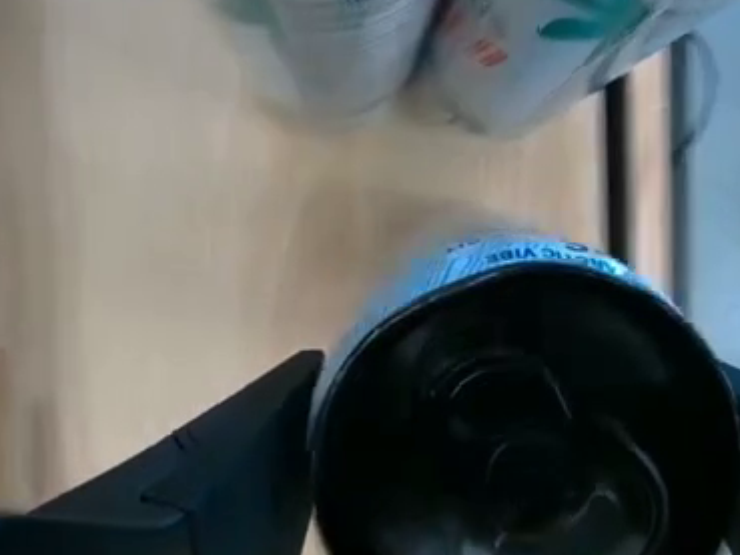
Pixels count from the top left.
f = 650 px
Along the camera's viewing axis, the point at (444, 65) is 18.6 cm out.
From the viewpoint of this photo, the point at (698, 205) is 111.1 cm away.
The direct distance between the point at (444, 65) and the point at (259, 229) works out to 9.3 cm.
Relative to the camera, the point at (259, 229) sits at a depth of 24.1 cm.
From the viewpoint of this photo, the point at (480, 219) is 24.2 cm away.
